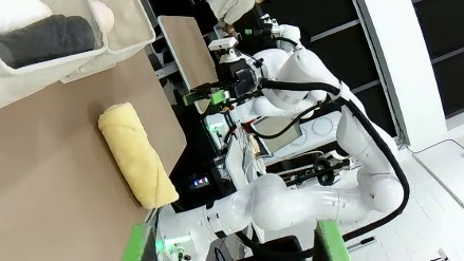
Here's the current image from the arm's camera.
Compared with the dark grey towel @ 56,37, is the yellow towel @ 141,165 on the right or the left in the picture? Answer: right
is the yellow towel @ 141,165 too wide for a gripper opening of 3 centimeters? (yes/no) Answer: Yes.
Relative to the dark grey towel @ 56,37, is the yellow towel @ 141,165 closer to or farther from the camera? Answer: farther
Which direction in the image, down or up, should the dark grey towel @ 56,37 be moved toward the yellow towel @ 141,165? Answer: down
